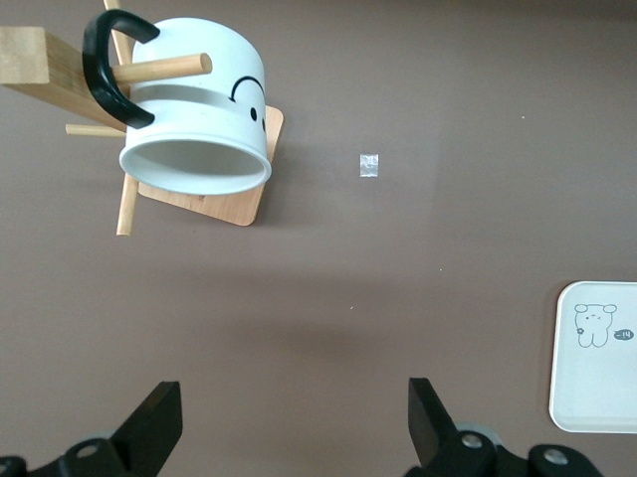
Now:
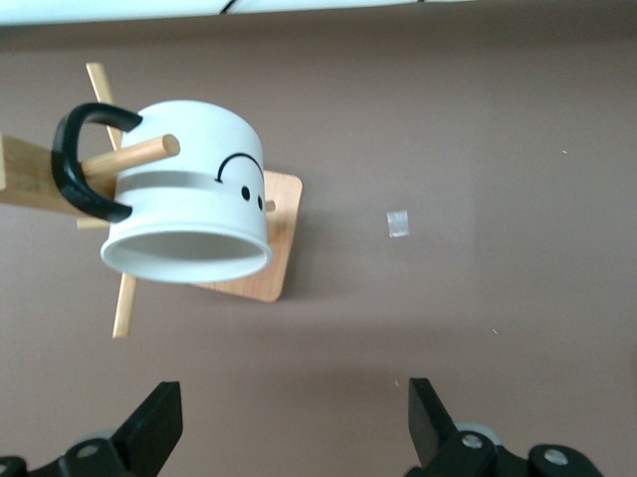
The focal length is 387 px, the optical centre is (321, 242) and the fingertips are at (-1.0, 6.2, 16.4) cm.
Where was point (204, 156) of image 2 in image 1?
[219, 75]
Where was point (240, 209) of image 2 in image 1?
[249, 127]
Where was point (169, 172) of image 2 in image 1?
[188, 86]
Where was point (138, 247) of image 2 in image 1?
[150, 155]
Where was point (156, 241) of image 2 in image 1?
[171, 150]
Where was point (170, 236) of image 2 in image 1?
[187, 145]
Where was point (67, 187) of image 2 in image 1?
[99, 89]
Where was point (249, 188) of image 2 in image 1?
[256, 110]
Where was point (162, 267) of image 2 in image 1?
[167, 176]
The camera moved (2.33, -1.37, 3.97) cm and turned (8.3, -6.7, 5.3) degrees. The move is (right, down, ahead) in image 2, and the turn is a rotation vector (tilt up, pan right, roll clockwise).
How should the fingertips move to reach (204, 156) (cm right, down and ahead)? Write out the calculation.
In image 1: (219, 75)
Lens distortion: small
Without the rotation = (219, 75) rotated by (-8.3, 6.7, -5.3) degrees = (258, 148)
Parallax in x = 258 - 204 = 54 px
Pixels from centre = 258 - 321 = -63 px
Depth = (focal length * move right - pixels from centre * move ahead) / parallax = (387 * 2.33 - (-63) * 3.97) / 54 = (901.71 - (-250.11)) / 54 = 1151.82 / 54 = 21.3 cm
Right of the camera = (x - centre x) * depth / focal length = (204 - 321) * 21.3 / 387 = -6.4 cm
Down from the camera = (y - centre y) * depth / focal length = (156 - 242) * 21.3 / 387 = -4.7 cm
From the fingertips = (right, down, depth) - fingertips = (-6.4, -4.7, 21.3) - (-1.0, 6.2, 16.4) = (-5.4, -10.9, 4.9) cm
Would closing now pinch that exact spot? no
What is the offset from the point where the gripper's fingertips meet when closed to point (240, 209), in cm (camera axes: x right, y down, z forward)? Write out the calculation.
In image 1: (249, 127)
Lens distortion: small
Without the rotation = (249, 127) rotated by (-8.3, 6.7, -5.3) degrees = (289, 192)
Parallax in x = 289 - 240 = 49 px
Pixels from centre = 289 - 321 = -32 px
Depth = (focal length * move right - pixels from centre * move ahead) / parallax = (387 * 2.33 - (-32) * 3.97) / 49 = (901.71 - (-127.04)) / 49 = 1028.75 / 49 = 21.0 cm
Right of the camera = (x - centre x) * depth / focal length = (240 - 321) * 21.0 / 387 = -4.4 cm
Down from the camera = (y - centre y) * depth / focal length = (209 - 242) * 21.0 / 387 = -1.8 cm
From the fingertips = (right, down, depth) - fingertips = (-4.4, -1.8, 21.0) - (-1.0, 6.2, 16.4) = (-3.4, -8.0, 4.6) cm
Would closing now pinch that exact spot? no
